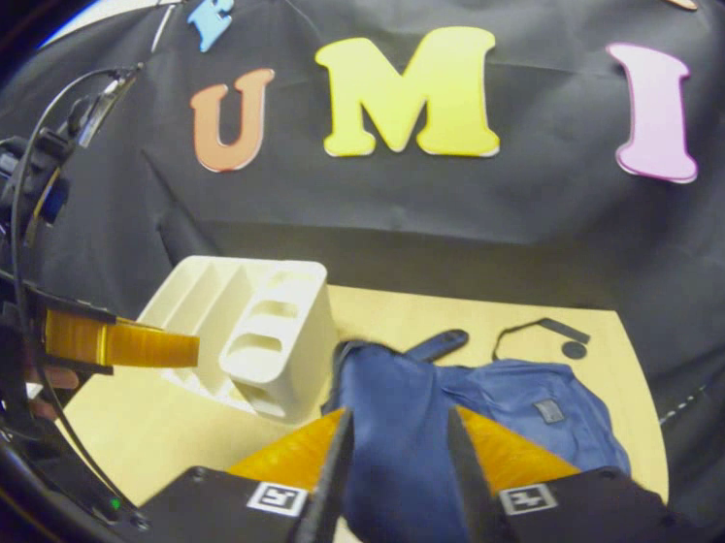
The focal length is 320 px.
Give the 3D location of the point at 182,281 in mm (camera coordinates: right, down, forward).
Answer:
(-324, 12, 511)

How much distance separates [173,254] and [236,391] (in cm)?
74.0

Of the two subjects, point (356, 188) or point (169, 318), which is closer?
point (169, 318)

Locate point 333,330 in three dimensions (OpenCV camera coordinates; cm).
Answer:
(-5.2, 11.4, 54.9)

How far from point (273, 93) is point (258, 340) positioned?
610 mm

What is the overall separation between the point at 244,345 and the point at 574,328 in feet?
2.05

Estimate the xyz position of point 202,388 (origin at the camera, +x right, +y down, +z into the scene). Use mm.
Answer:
(-315, 242, 520)

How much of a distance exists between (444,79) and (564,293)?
0.55m

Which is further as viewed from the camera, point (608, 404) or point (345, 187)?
point (345, 187)

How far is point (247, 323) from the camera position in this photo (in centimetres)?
44.8

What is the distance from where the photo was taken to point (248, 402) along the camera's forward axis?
45.6cm

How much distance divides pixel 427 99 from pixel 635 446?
2.464ft

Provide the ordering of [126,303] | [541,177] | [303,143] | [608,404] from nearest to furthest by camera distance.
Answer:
[608,404]
[541,177]
[303,143]
[126,303]

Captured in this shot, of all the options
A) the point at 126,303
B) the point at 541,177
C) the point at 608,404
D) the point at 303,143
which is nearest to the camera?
the point at 608,404

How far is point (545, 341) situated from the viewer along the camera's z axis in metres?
0.53

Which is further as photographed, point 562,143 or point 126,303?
point 126,303

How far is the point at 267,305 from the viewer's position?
1.592ft

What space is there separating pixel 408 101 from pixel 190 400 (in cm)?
75.9

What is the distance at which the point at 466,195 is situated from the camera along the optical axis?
0.57 m

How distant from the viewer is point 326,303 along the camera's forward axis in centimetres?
51.2

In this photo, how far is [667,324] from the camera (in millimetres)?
464

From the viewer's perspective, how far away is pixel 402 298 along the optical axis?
74.2cm

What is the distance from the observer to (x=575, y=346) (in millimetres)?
504
